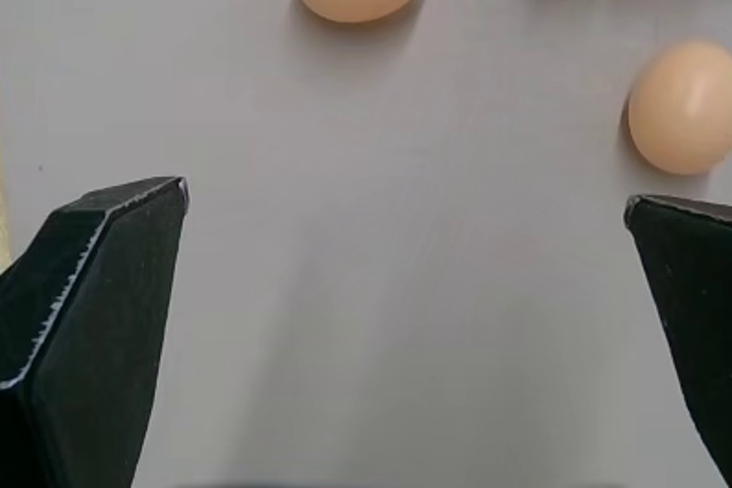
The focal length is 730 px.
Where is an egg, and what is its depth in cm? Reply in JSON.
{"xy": [692, 98], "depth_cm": 23.8}
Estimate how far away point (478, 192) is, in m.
0.24
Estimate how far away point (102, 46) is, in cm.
24.4
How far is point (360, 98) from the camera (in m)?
0.25
